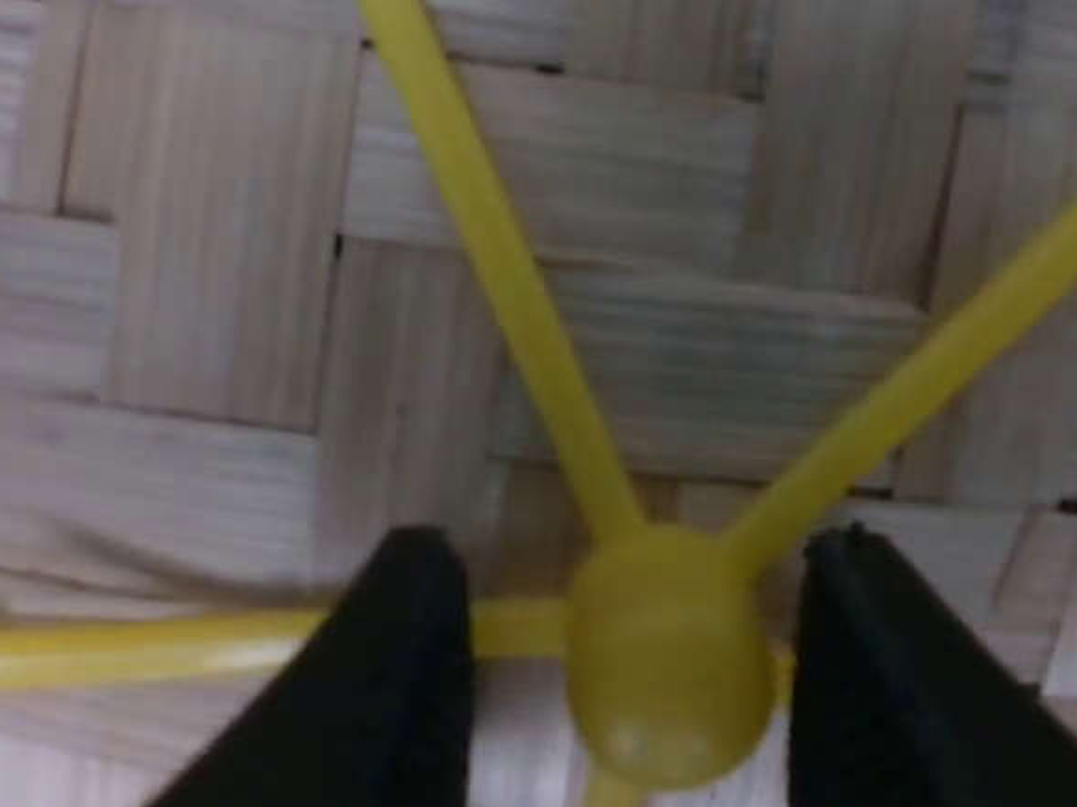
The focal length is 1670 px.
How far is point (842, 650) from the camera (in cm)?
10.1
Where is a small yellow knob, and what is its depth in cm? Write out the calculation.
Location: (667, 645)
Opposite edges: (640, 532), (691, 786)
Size in pixels = √((691 - 640)² + (786 - 532)²) = 259 px
Physical size ≈ 1.7 cm
Distance from the camera = focal length × physical size / size in pixels = 1670 × 1.7 / 259 = 11.0 cm
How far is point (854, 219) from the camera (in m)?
0.119
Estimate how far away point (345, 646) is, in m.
0.096
